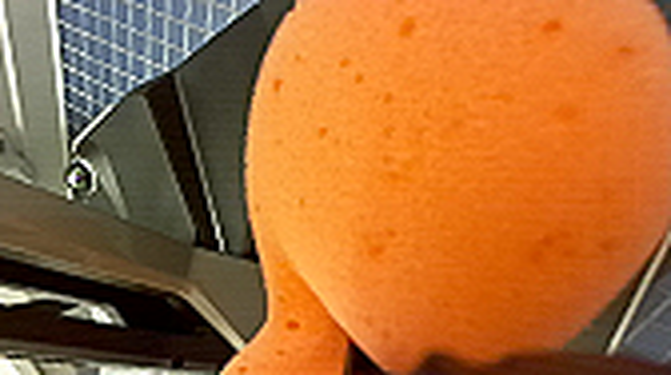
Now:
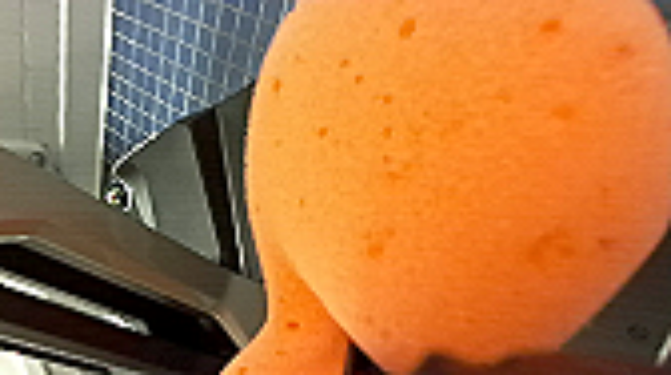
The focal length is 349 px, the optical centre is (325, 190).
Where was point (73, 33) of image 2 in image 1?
[11, 1]
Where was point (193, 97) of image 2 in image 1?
[154, 65]
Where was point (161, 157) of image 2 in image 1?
[121, 131]
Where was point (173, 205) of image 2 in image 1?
[140, 182]
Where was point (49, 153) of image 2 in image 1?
[9, 138]
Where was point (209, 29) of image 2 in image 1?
out of view
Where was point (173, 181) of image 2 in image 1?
[137, 156]
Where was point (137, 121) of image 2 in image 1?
[98, 96]
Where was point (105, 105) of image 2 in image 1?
[61, 81]
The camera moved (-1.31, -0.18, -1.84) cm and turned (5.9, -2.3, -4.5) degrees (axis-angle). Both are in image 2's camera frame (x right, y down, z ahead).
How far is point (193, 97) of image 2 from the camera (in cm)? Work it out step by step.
Same point in image 1: (154, 65)
Lens distortion: small
Corrected for the turn = (154, 65) rotated by (-5.9, 2.3, 4.5) degrees = (185, 94)
Shift in x = 185 - 193 = -8 px, too small to triangulate
Depth by eye ≈ 79.1 cm
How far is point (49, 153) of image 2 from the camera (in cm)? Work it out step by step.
Same point in image 1: (9, 138)
Lens distortion: small
Corrected for the turn = (9, 138) rotated by (-5.9, 2.3, 4.5) degrees = (41, 153)
Shift in x = 41 - 49 = -8 px, too small to triangulate
Depth by eye ≈ 92.8 cm
